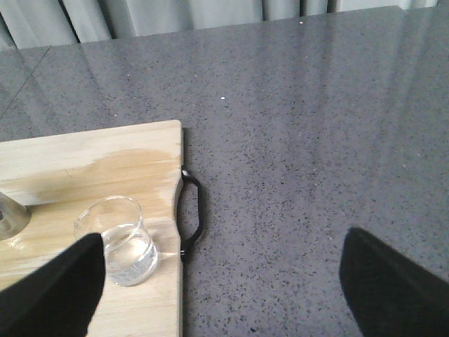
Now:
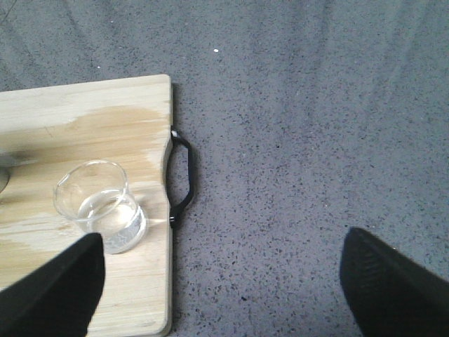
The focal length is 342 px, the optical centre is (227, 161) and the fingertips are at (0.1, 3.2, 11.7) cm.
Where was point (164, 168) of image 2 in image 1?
[175, 205]
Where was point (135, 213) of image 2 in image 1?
[148, 246]
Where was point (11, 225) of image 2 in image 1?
[32, 260]
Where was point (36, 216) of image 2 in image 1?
[55, 251]
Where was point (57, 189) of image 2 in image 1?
[77, 223]
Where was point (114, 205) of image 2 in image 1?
[128, 239]
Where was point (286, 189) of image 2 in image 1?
[292, 223]
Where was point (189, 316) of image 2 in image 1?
out of view
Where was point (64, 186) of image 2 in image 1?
[83, 220]
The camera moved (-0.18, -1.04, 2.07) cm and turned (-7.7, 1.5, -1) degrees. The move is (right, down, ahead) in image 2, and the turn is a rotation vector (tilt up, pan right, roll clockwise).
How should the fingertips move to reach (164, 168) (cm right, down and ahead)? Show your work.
In image 1: (175, 205)
Lens distortion: small, but the parallax is too slight for a reliable depth
Estimated depth ≈ 32.1 cm
Right of the camera = (x - centre x) × depth / focal length = (164 - 227) × 32.1 / 342 = -5.9 cm
Down from the camera = (y - centre y) × depth / focal length = (168 - 161) × 32.1 / 342 = 0.7 cm
From the fingertips = (right, down, depth) - fingertips = (-5.9, 0.7, 32.1) - (0.1, 3.2, 11.7) = (-6.0, -2.5, 20.4) cm
Is that point where the fingertips would close? no
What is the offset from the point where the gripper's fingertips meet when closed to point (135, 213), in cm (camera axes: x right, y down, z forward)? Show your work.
In image 1: (148, 246)
Lens distortion: small
Corrected for the turn = (148, 246) rotated by (7.7, -1.5, 1) degrees = (139, 197)
Parallax in y = 197 - 213 = -16 px
Pixels from centre = 197 - 161 = 36 px
Depth = (focal length × move down - pixels from centre × move ahead) / parallax = (342 × (-1.04) - 36 × 2.07) / (-16) = (-355.68 - 74.52) / (-16) = -430.2 / (-16) = 26.9 cm
Right of the camera = (x - centre x) × depth / focal length = (135 - 227) × 26.9 / 342 = -7.2 cm
Down from the camera = (y - centre y) × depth / focal length = (213 - 161) × 26.9 / 342 = 4.1 cm
From the fingertips = (right, down, depth) - fingertips = (-7.2, 4.1, 26.9) - (0.1, 3.2, 11.7) = (-7.3, 0.9, 15.2) cm
Is that point where the fingertips would close? no
